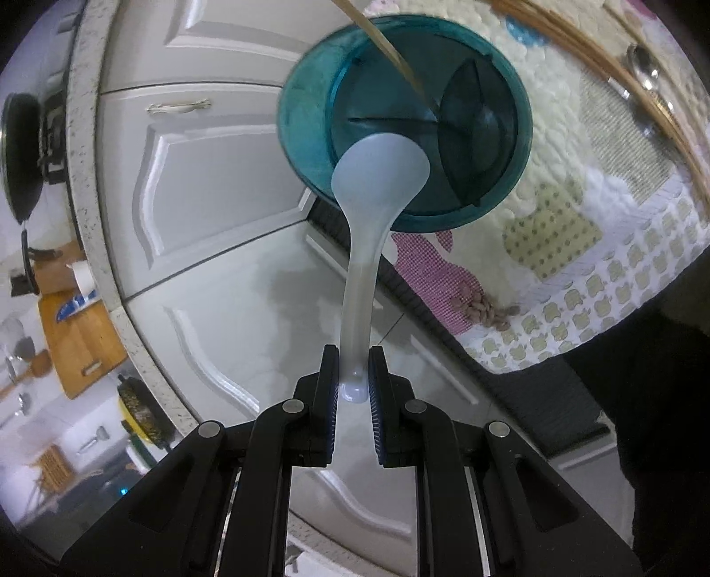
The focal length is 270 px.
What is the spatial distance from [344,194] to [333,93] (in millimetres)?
74

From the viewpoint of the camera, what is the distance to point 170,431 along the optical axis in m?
0.621

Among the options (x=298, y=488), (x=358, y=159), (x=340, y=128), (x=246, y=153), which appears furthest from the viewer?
(x=246, y=153)

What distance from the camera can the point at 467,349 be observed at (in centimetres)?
28.5

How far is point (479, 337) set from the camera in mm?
268

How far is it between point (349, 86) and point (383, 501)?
0.678 metres

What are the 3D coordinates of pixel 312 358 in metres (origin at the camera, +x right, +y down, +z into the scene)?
(-0.090, 0.158, 0.618)

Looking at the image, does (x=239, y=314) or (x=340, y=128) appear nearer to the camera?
(x=340, y=128)

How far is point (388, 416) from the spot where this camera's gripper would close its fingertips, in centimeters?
5.5

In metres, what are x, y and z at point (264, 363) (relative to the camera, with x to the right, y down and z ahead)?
(-0.186, 0.156, 0.555)

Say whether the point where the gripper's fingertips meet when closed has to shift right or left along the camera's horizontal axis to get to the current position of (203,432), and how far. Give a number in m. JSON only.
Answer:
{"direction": "left", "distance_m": 0.044}

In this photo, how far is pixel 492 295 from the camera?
24.2cm

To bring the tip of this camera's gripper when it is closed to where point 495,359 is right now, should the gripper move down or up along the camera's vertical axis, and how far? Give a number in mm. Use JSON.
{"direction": "down", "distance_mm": 41}

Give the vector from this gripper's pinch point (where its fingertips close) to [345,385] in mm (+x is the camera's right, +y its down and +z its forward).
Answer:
(-2, 7, -13)

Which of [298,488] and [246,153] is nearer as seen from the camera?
[298,488]

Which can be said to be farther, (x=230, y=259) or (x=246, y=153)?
(x=230, y=259)

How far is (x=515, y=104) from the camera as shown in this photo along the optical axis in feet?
0.277

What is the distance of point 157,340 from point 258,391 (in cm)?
23.9

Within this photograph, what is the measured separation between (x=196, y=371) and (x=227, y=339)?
0.343 ft

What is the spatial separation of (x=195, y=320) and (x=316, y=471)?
15.96 inches

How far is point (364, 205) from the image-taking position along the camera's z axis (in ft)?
0.382

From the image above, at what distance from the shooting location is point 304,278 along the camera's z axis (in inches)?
30.08

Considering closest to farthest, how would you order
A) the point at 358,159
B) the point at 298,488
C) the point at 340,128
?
1. the point at 358,159
2. the point at 340,128
3. the point at 298,488

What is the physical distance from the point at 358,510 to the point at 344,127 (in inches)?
24.67

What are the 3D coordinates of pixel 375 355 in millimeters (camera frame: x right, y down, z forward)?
(10, 27, 111)

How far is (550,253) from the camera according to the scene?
0.192 m

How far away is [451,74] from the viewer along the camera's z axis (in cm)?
10.3
